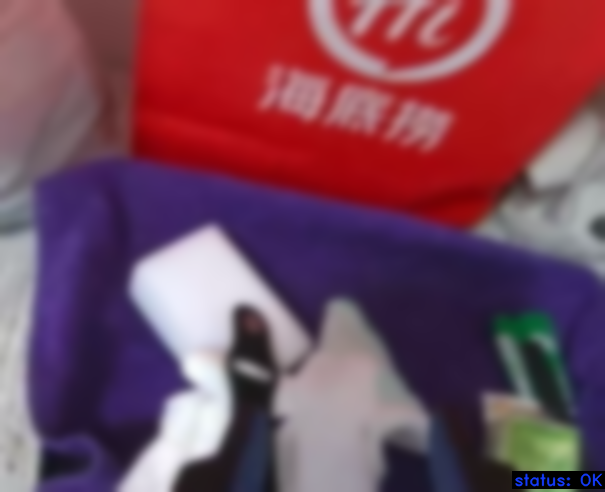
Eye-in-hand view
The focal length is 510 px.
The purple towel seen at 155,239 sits 25.5 centimeters from the camera.
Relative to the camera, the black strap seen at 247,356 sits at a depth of 20.7 centimeters.
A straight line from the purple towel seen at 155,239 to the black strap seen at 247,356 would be 8.7 centimeters long.
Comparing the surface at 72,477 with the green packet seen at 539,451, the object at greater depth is the green packet seen at 539,451.
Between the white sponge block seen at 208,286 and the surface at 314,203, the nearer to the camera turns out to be the white sponge block seen at 208,286.
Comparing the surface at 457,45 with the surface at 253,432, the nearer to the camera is the surface at 253,432.
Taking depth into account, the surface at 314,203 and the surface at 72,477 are 18.4 centimeters apart.
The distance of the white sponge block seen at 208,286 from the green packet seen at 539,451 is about 18.9 centimeters.
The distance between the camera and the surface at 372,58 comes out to 22.1 centimeters.
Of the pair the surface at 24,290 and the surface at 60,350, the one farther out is the surface at 24,290.
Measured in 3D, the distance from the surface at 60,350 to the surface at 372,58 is 18.7 centimeters.
